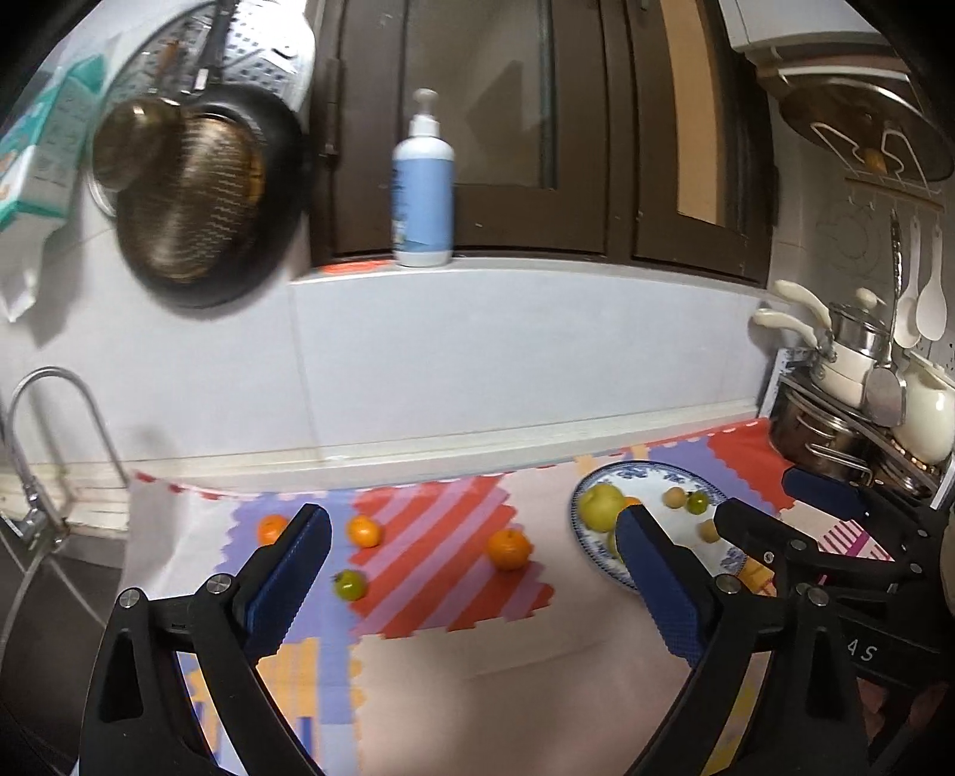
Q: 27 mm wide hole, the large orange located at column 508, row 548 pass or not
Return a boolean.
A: false
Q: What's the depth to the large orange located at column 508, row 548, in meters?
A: 0.307
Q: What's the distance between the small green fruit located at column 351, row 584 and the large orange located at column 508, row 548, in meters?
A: 0.141
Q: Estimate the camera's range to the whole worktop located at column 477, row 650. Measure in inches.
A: 9.5
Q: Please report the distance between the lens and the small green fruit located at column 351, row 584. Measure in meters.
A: 0.272
